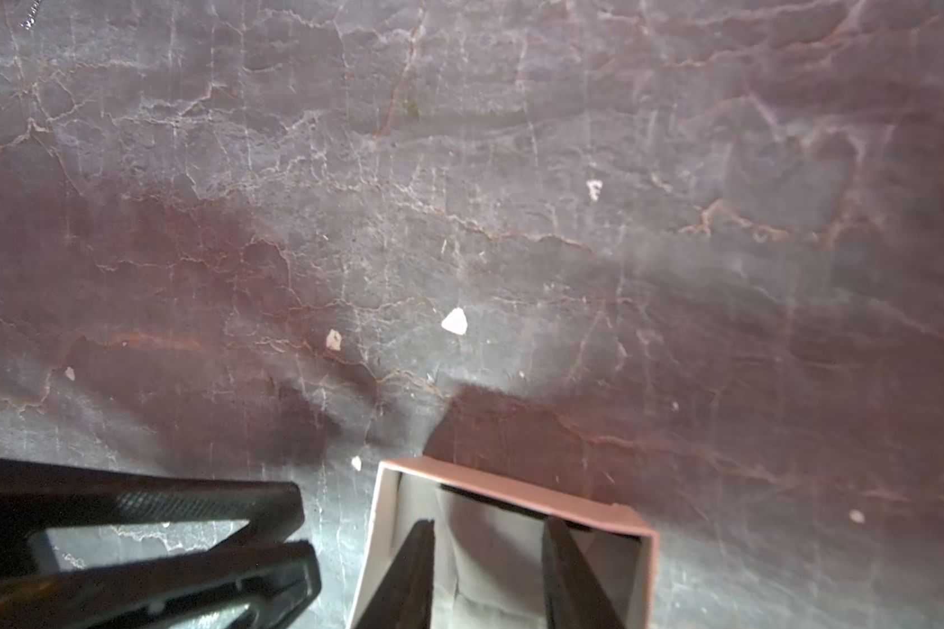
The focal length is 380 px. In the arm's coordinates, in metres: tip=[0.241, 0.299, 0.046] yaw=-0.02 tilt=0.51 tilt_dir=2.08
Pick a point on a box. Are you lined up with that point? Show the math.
Box: at (487, 510)
Where the gripper would land: (495, 523)
Offset right in the image ≈ -0.002 m
Offset up in the image ≈ 0.003 m
Image right, in the arm's axes = (cos(yaw), sin(yaw)) = (cos(-0.02), sin(-0.02)) = (1.000, -0.020)
Image up, in the arm's axes = (-sin(yaw), cos(yaw)) = (0.020, 1.000)
Move = offset right × image right + offset up × image up = -0.002 × (1.000, -0.020) + 0.003 × (0.020, 1.000) = (-0.002, 0.003) m
Target = tip + move = (0.241, 0.299) + (-0.002, 0.003) = (0.239, 0.302) m
Distance to move = √((-0.002)² + 0.003²) = 0.004 m
Lined up (within 0.02 m)? 0.004 < 0.02, so yes
